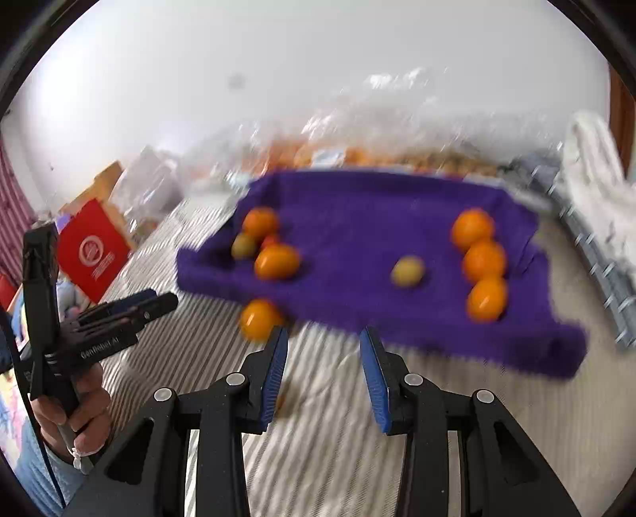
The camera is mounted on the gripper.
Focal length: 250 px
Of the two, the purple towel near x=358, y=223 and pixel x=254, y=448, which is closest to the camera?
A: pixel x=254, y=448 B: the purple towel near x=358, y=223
A

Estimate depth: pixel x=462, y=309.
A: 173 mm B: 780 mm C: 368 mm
A

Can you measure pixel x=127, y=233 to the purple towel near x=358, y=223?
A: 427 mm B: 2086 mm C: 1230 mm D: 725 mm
D

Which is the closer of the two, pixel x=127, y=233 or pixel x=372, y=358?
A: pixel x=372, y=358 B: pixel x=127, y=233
A

